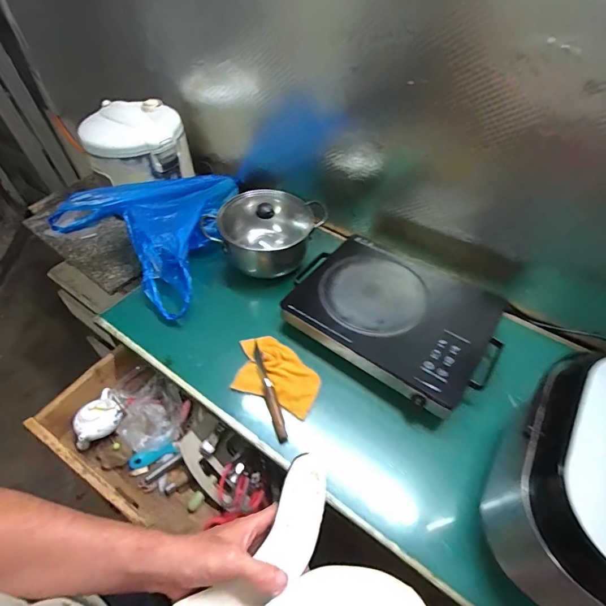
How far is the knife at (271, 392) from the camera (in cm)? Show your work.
Opposite edges: (254, 342), (286, 441)
Real size across the line of sight ≈ 19.4 cm
Apparent size = √((286 − 254)² + (441 − 342)²) = 104 px
Focal length ≈ 360 px
Depth = focal length × real size ÷ apparent size = 360 × 19.4 ÷ 104 = 67.2 cm
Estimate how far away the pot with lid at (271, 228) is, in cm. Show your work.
Opposite edges: (201, 222), (324, 222)
Real size across the line of sight ≈ 29.8 cm
Apparent size = 324 − 201 = 123 px
Depth = focal length × real size ÷ apparent size = 360 × 29.8 ÷ 123 = 87.2 cm
